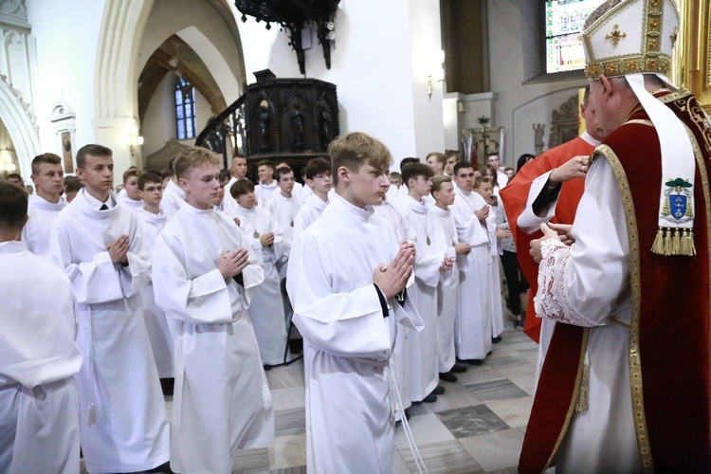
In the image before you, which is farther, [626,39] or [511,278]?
[511,278]

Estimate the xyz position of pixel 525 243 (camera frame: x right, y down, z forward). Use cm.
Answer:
(84, 3, 259)

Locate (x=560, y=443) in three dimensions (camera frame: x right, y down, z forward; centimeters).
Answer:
(71, 71, 182)

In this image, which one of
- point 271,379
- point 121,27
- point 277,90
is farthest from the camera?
point 121,27

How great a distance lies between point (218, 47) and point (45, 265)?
1606 cm

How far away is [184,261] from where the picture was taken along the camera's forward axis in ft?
9.92

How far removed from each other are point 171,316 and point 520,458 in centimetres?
196

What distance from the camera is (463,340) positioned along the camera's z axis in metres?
5.23

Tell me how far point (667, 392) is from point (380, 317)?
996mm

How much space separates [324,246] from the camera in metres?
2.23

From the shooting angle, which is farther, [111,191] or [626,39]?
[111,191]

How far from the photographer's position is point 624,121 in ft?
5.92

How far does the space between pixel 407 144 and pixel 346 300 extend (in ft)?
21.9

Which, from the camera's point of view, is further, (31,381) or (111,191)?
(111,191)

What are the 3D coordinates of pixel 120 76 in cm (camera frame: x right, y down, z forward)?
(-643, -440, 1437)

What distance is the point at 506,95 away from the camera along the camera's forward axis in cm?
1683

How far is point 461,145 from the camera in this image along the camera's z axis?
648 inches

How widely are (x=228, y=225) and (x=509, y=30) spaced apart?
15.7 meters

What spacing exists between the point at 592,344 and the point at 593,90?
90cm

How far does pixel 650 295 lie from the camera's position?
5.10 ft

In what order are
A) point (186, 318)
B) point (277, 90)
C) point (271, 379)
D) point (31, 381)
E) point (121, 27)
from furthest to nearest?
point (121, 27), point (277, 90), point (271, 379), point (186, 318), point (31, 381)

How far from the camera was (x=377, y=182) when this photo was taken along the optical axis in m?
2.30

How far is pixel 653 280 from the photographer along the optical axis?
5.08 ft
